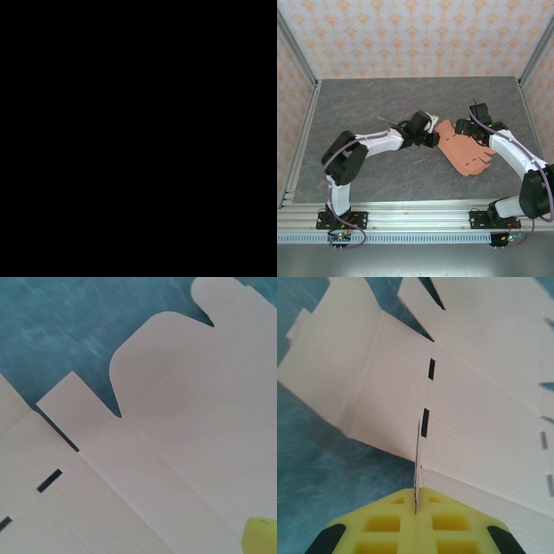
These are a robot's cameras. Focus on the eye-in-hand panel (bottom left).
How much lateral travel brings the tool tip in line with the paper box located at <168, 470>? 0.04 meters right
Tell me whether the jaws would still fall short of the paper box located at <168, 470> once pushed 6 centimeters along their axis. yes
